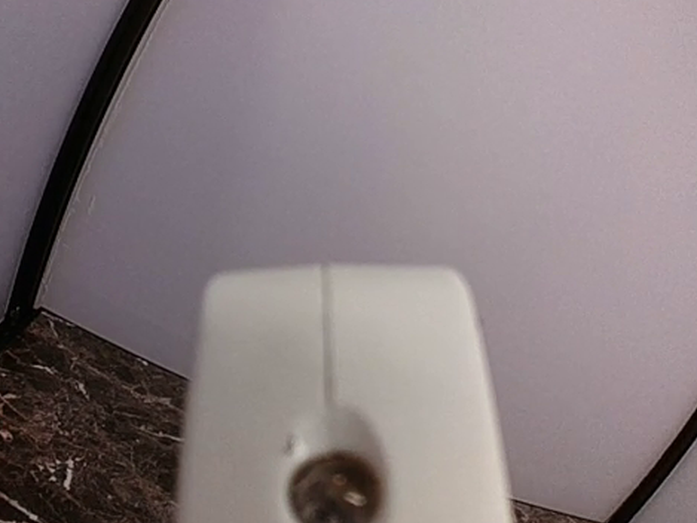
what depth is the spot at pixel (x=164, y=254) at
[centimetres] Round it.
62 centimetres.
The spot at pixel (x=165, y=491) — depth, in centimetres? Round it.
About 44 centimetres.
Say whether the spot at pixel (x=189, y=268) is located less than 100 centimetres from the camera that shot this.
yes
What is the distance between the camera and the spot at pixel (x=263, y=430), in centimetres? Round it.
That's 6 centimetres.
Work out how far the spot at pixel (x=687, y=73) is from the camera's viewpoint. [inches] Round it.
I'd say 26 inches.
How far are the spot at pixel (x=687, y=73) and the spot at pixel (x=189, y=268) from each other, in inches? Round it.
The distance is about 32 inches.
